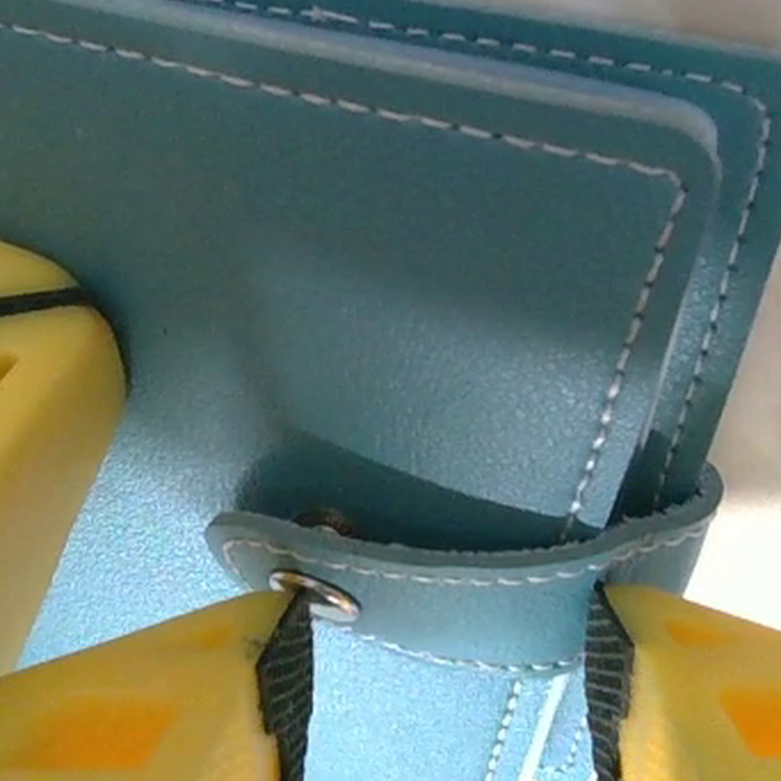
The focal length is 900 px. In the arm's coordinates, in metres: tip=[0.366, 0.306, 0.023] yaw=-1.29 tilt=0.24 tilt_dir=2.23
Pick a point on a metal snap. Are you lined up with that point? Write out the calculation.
Metal snap: at (334, 606)
Going straight down, the gripper lands at: (449, 630)
Offset right in the image ≈ -0.011 m
Offset up in the image ≈ 0.004 m
Image right, in the arm's axes = (cos(yaw), sin(yaw)) = (cos(-1.29), sin(-1.29)) = (0.277, -0.961)
Image up, in the arm's axes = (-sin(yaw), cos(yaw)) = (0.961, 0.277)
Move = offset right × image right + offset up × image up = -0.011 × (0.277, -0.961) + 0.004 × (0.961, 0.277) = (0.001, 0.012) m
Target = tip + move = (0.366, 0.306) + (0.001, 0.012) = (0.367, 0.318) m
Length of the move = √(0.001² + 0.012²) = 0.012 m
Lined up (within 0.02 m)? 0.012 < 0.02, so yes
